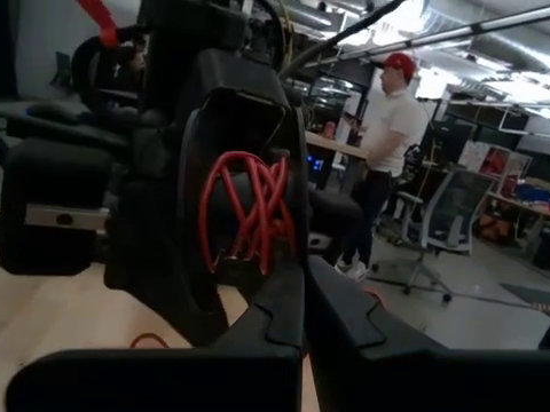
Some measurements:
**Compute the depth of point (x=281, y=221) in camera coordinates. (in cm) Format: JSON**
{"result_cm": 11.7}

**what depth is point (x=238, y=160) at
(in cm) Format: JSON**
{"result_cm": 12.6}

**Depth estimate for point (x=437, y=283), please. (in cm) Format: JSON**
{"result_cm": 323.1}

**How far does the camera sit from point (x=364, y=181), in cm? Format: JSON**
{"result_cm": 277.5}

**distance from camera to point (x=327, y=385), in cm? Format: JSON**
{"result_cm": 7.8}

